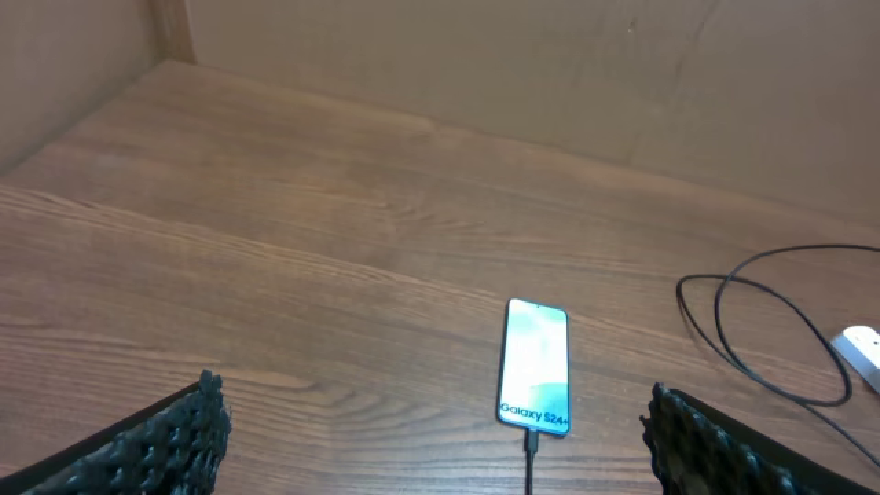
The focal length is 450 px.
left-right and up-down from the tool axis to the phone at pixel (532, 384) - right by 9.8 cm, down by 26.7 cm
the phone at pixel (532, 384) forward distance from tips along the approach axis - 29.3 cm
